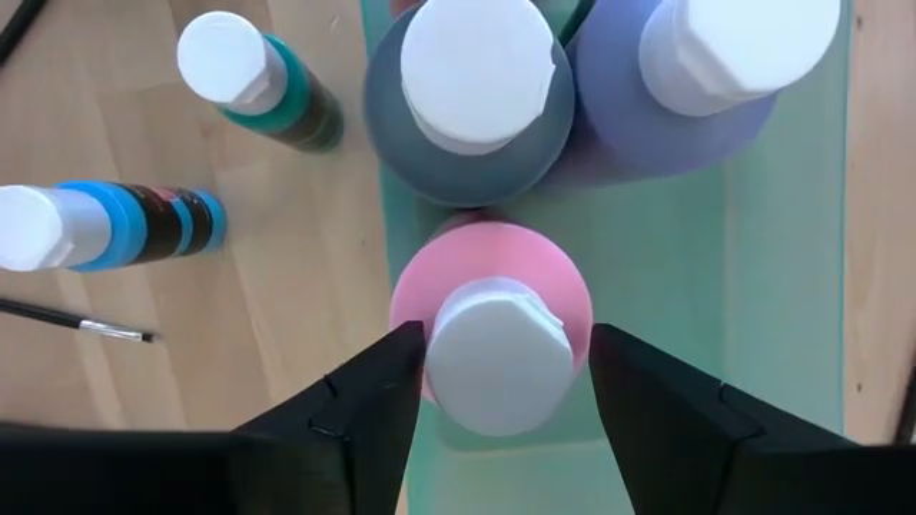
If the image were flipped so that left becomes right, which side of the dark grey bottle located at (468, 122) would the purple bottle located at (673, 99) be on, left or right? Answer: Left.
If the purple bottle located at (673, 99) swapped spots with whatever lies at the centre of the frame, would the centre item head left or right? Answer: Right.
